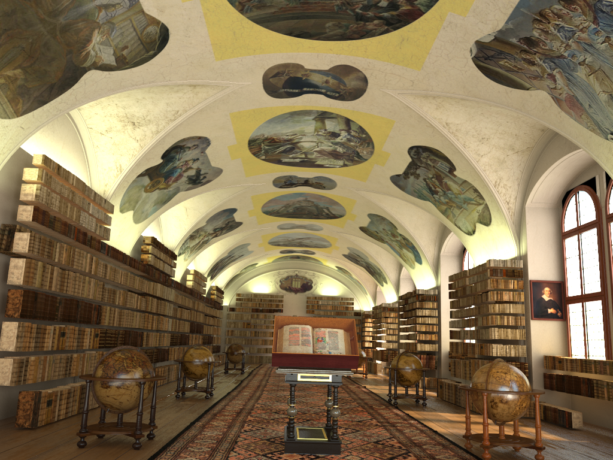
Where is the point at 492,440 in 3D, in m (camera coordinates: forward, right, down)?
(7.95, 2.79, 2.99)

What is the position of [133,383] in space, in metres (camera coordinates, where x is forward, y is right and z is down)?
(7.78, -2.53, 2.09)

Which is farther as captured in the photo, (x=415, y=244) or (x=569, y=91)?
(x=415, y=244)

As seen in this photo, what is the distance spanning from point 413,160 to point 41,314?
10.4 metres

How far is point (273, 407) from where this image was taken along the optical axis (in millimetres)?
12685

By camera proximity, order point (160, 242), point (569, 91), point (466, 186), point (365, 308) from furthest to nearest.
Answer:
point (365, 308)
point (160, 242)
point (466, 186)
point (569, 91)

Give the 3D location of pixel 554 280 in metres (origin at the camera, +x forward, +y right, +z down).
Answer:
(13.46, 6.29, 1.01)

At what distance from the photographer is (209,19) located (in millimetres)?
9522

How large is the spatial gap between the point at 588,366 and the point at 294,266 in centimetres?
2896

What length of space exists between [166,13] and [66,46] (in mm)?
1732

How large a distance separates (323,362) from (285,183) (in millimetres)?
13129

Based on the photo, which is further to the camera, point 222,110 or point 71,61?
point 222,110

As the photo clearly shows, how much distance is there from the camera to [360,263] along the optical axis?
3255 centimetres

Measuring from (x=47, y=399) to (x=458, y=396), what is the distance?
10272mm

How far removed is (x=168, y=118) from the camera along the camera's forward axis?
12771mm

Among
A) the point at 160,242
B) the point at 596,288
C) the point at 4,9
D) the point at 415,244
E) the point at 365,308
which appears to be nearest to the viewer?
the point at 4,9

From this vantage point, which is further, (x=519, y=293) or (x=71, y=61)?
(x=519, y=293)

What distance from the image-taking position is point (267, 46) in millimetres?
10717

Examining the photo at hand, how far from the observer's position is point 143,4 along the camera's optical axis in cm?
861

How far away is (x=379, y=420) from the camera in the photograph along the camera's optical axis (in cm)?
1110

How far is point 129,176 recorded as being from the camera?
13.8 m

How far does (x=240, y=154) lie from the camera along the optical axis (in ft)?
53.8

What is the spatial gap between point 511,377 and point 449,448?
1.53 meters
